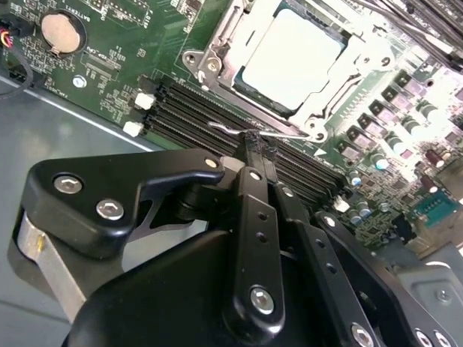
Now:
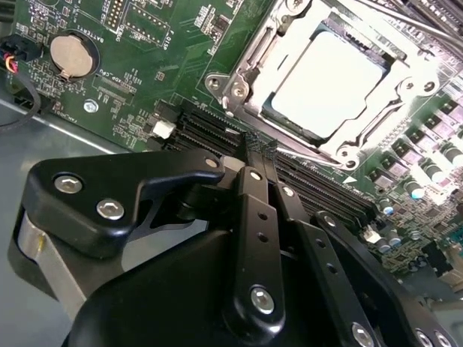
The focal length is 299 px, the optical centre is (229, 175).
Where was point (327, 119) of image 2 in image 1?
[294, 91]
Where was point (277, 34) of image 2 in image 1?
[244, 12]
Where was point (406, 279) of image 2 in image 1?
[379, 251]
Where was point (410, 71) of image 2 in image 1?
[366, 46]
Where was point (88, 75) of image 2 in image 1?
[76, 51]
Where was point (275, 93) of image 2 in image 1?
[244, 67]
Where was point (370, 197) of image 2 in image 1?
[340, 169]
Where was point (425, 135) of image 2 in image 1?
[384, 107]
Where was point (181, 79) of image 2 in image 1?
[160, 56]
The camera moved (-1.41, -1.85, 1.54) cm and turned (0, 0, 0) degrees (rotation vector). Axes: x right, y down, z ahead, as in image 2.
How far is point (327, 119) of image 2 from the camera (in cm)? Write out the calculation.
Match in image 1: (294, 91)
Lens distortion: small
Corrected for the turn = (294, 91) rotated by (0, 0, 0) degrees = (294, 91)
Parallax in x = 294 - 327 = -33 px
Pixels from centre = 294 - 229 = 65 px
Depth = (focal length · move right - pixels from centre · move ahead) / parallax = (299 · (-1.41) - 65 · 1.54) / (-33) = (-421.59 - 100.1) / (-33) = -521.69 / (-33) = 15.8 cm
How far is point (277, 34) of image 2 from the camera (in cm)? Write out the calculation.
Match in image 1: (244, 12)
Lens distortion: small
Corrected for the turn = (244, 12) rotated by (0, 0, 0) degrees = (244, 12)
Parallax in x = 244 - 277 = -33 px
Pixels from centre = 244 - 229 = 15 px
Depth = (focal length · move right - pixels from centre · move ahead) / parallax = (299 · (-1.41) - 15 · 1.54) / (-33) = (-421.59 - 23.1) / (-33) = -444.69 / (-33) = 13.5 cm
